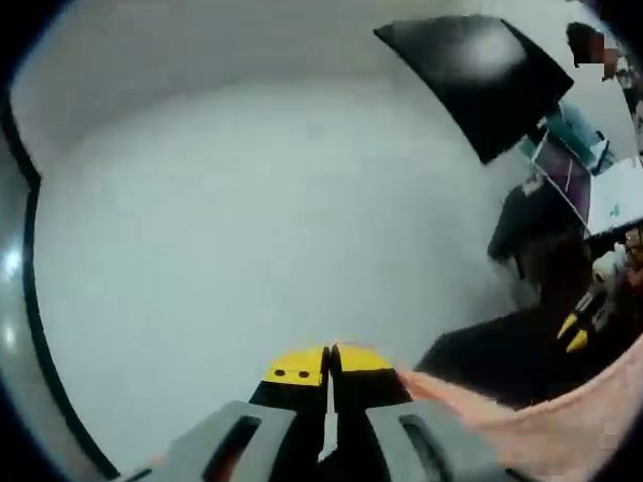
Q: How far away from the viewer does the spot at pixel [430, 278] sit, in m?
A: Somewhere near 0.850 metres.
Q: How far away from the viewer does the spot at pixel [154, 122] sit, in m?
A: Somewhere near 0.770 metres.
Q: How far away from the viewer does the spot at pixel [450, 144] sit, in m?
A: Somewhere near 1.579 metres.
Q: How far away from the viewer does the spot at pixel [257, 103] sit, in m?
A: Somewhere near 1.028 metres.
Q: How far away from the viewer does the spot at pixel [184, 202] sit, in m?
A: Somewhere near 0.663 metres.
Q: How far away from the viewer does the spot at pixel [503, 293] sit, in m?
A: Somewhere near 0.989 metres.
